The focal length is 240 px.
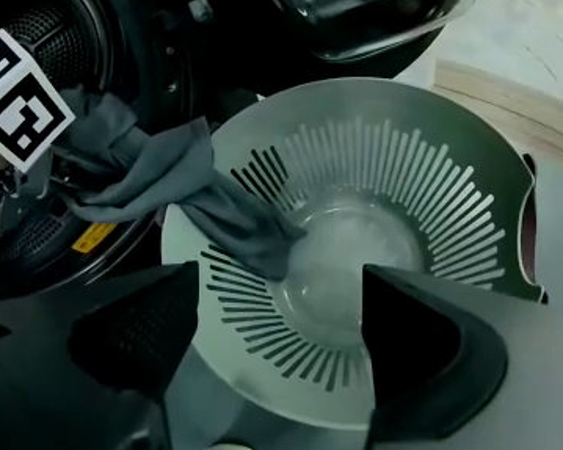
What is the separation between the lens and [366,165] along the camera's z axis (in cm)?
37.9

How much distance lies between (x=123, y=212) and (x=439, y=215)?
41.8 centimetres

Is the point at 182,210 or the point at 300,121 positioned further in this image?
the point at 300,121

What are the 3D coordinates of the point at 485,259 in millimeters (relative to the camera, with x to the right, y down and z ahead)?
(222, 52, 224)

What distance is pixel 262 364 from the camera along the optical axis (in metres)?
0.228

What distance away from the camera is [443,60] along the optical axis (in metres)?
0.842

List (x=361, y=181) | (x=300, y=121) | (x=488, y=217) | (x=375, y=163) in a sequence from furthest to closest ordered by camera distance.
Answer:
(x=361, y=181)
(x=375, y=163)
(x=300, y=121)
(x=488, y=217)

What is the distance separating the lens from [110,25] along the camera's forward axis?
15.9 cm

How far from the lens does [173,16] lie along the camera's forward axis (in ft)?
0.511

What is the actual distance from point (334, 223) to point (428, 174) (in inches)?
8.81

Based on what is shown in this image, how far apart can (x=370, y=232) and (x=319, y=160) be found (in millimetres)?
191

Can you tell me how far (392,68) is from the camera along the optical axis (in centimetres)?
30.5

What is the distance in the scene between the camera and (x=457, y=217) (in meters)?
0.283

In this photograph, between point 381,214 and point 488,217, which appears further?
point 381,214

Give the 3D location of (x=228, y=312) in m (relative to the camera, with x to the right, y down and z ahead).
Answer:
(-0.060, 0.102, 0.274)

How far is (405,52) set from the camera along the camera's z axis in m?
0.287

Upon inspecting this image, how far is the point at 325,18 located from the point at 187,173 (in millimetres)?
212

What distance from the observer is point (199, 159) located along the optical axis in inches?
9.65

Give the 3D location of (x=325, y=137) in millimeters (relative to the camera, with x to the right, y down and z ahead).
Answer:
(67, -130, 335)

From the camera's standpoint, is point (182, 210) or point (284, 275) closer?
point (182, 210)

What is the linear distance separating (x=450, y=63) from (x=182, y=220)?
1.333 meters

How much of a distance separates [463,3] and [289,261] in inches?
20.92

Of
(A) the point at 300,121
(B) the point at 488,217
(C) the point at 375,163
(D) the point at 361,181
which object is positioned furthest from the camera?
(D) the point at 361,181
